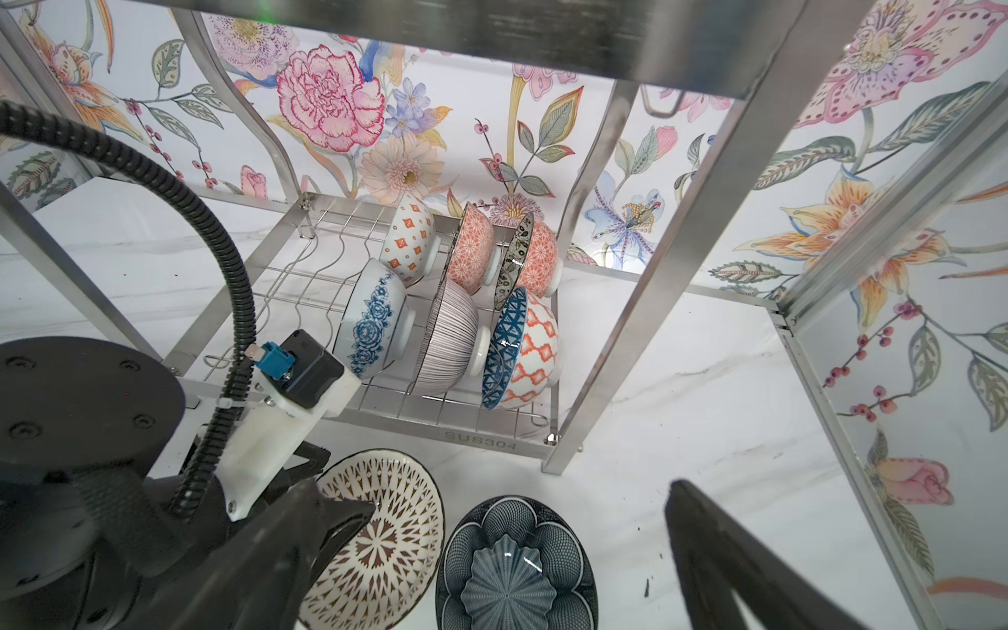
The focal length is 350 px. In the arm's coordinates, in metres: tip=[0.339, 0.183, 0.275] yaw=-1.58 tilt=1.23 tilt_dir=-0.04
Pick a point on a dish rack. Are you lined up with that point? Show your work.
Dish rack: pixel (654, 273)
Where the gripper would land if lowered straight down: (460, 600)
Gap right in the picture ≈ 0.086 m
Gap up in the picture ≈ 0.100 m
Picture right, in the arm's axes = (cos(yaw), sin(yaw)) = (cos(-1.58), sin(-1.58)) = (-0.009, -1.000)
Picture up, in the arm's axes = (-sin(yaw), cos(yaw)) = (1.000, -0.009)
Move = gap right × picture right + gap up × picture up = 0.086 × (-0.009, -1.000) + 0.100 × (1.000, -0.009) = (0.099, -0.087) m
New position = tip + move = (0.339, 0.183) + (0.099, -0.087) = (0.438, 0.096) m
Distance to move = √(0.099² + (-0.087)²) = 0.132 m
Lined up (within 0.02 m)? 0.132 ≥ 0.02, so no
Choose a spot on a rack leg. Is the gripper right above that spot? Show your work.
Rack leg: pixel (562, 458)
Where the gripper would land if lowered straight down: (460, 600)
Gap right in the picture ≈ 0.090 m
Gap up in the picture ≈ 0.096 m
Picture right, in the arm's axes = (cos(yaw), sin(yaw)) = (cos(-1.58), sin(-1.58)) = (-0.009, -1.000)
Picture up, in the arm's axes = (-sin(yaw), cos(yaw)) = (1.000, -0.009)
Move = gap right × picture right + gap up × picture up = 0.090 × (-0.009, -1.000) + 0.096 × (1.000, -0.009) = (0.095, -0.091) m
New position = tip + move = (0.339, 0.183) + (0.095, -0.091) = (0.434, 0.092) m
Distance to move = √(0.095² + (-0.091)²) = 0.132 m
Lined up (within 0.02 m)? 0.132 ≥ 0.02, so no
